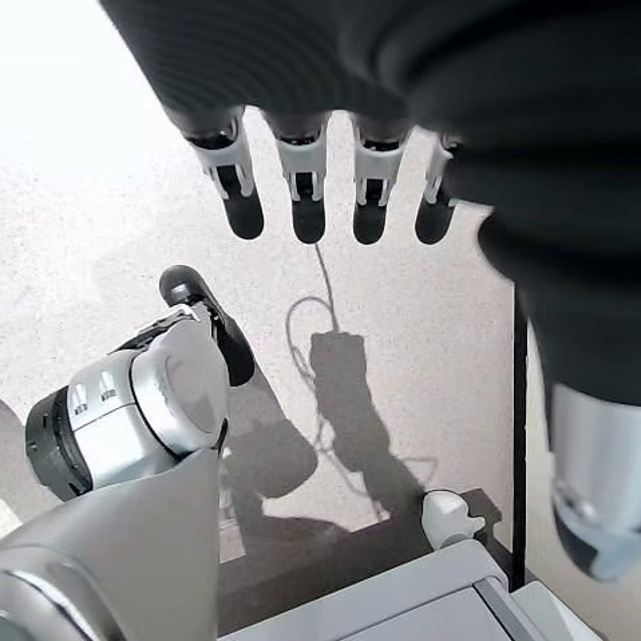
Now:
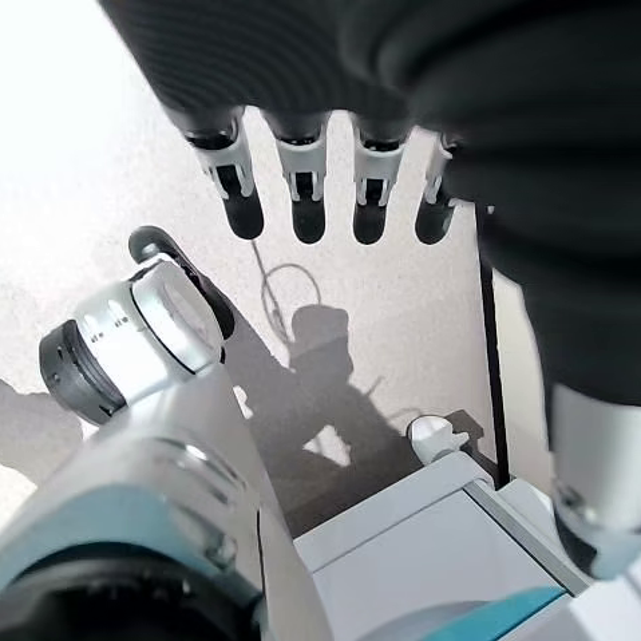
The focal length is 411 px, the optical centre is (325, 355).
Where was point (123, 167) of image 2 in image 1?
[168, 208]
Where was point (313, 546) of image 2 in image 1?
[298, 627]
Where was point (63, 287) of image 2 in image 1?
[90, 314]
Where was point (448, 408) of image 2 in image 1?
[466, 483]
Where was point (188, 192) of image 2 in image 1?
[226, 236]
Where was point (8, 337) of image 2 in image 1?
[28, 357]
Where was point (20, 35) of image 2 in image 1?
[91, 77]
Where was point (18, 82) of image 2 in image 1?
[81, 119]
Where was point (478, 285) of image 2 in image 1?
[511, 360]
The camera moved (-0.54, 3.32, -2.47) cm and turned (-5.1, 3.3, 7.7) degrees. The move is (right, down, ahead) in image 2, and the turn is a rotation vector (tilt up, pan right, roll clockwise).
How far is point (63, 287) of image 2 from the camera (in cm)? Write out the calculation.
Match in image 1: (90, 314)
Lens distortion: too large to triangulate
Estimated depth ~ 59.2 cm
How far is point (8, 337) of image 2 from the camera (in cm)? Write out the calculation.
Match in image 1: (28, 357)
Lens distortion: too large to triangulate
Estimated depth ~ 58.6 cm
